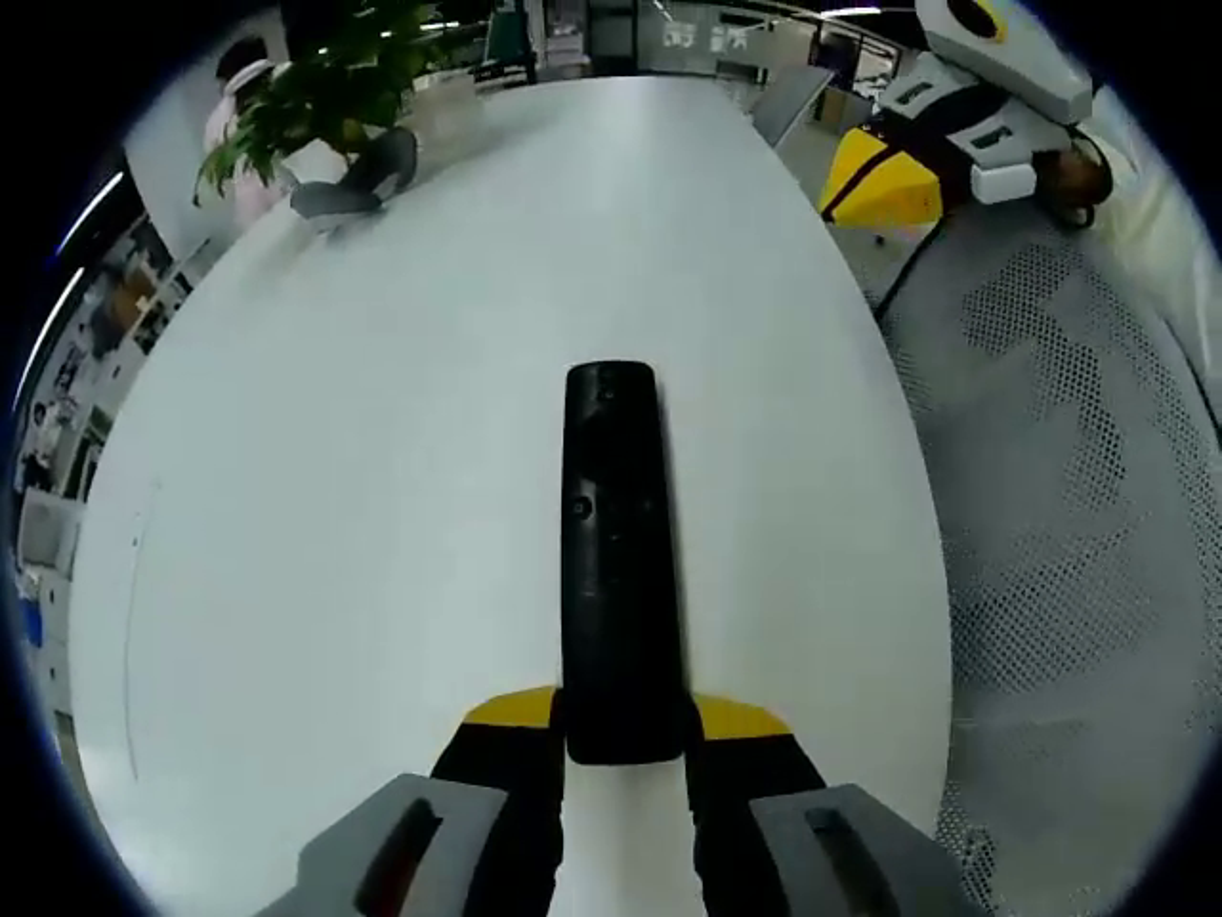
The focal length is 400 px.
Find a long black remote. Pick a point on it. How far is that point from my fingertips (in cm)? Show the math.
Where the fingertips would meet: pixel (623, 645), depth: about 12.4 cm
Long black remote: pixel (625, 696), depth: about 11.4 cm
Forward = object depth - fingertip depth = 11.4 - 12.4 = -1.0 cm
Right of the fingertips: about 0.1 cm
Down from the fingertips: about 1.4 cm
Distance = sqrt(forward^2 + right^2 + down^2) = sqrt((-1.0)^2 + 0.1^2 + 1.4^2) = 1.7 cm
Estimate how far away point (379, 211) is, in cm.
30.5
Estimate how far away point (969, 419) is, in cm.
15.6
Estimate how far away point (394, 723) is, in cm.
11.9
